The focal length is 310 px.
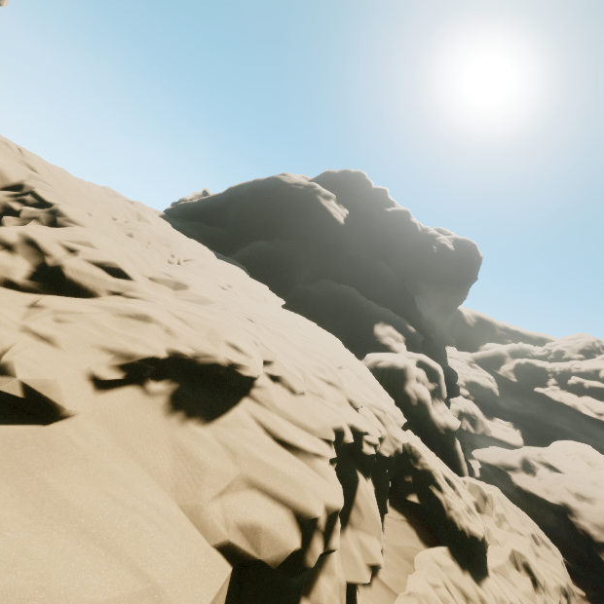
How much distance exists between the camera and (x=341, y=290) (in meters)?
38.6

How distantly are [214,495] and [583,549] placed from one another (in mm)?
32669

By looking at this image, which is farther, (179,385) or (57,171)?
(57,171)

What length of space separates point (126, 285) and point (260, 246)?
27888 mm

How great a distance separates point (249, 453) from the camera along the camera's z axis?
6.75m

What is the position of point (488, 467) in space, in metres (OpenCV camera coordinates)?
(19.86, 17.57, 32.91)

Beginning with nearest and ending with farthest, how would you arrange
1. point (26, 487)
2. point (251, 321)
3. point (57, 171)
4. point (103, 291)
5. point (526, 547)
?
point (26, 487)
point (103, 291)
point (251, 321)
point (57, 171)
point (526, 547)

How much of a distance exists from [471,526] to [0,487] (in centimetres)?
1691

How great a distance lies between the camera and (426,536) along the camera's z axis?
13375mm

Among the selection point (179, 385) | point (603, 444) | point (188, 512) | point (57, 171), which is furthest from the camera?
point (603, 444)

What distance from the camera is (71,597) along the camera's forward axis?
11.8ft

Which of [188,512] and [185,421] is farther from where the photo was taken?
[185,421]

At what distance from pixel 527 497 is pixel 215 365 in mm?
34713

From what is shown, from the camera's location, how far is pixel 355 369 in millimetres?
17250

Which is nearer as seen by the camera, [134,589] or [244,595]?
[134,589]

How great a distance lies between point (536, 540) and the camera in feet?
58.4

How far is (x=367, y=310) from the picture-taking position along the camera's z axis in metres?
37.2

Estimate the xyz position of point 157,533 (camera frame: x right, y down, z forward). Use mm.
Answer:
(-2194, 3515, 4709)

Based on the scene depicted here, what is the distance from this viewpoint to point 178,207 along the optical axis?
46.0 m

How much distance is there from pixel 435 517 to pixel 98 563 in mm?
14673

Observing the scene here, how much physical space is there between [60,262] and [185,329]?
370cm

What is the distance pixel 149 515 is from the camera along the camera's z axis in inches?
191

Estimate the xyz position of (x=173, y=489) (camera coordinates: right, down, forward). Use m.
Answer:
(-2.25, 3.31, 5.47)
